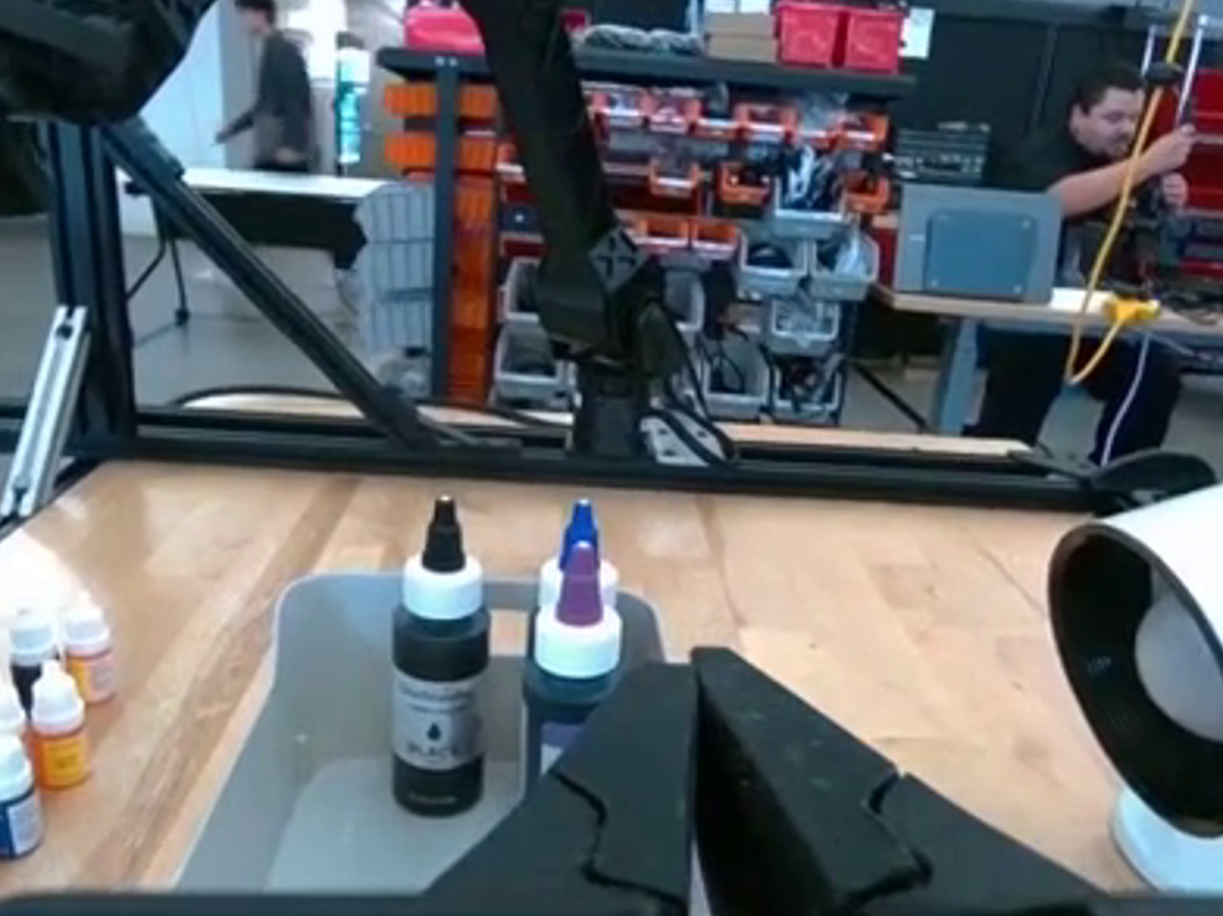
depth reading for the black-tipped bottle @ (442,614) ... 35cm
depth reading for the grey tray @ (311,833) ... 36cm
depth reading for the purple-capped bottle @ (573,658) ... 32cm
